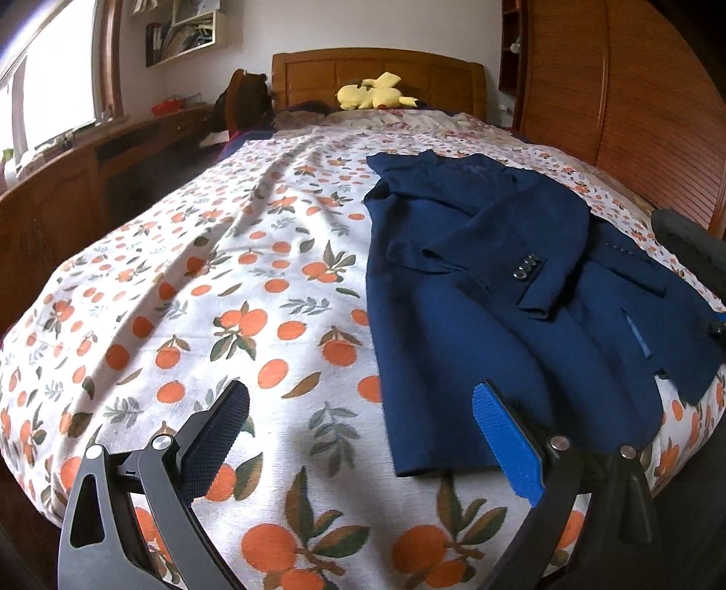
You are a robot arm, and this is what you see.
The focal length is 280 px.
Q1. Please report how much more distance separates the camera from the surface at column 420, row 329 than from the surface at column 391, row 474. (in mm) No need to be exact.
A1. 69 millimetres

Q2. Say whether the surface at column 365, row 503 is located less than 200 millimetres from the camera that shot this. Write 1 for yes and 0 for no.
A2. 1

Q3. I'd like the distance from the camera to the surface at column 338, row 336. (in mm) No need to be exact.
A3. 181 millimetres

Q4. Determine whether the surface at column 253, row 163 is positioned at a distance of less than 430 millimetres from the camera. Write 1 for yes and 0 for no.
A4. 0

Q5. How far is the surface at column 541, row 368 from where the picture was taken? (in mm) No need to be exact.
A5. 155 millimetres

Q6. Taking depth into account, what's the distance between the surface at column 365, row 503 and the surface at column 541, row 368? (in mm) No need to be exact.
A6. 138 millimetres

